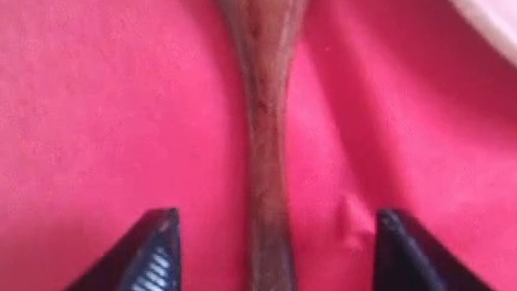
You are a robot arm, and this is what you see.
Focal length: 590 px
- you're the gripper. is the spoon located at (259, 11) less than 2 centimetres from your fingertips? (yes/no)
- no
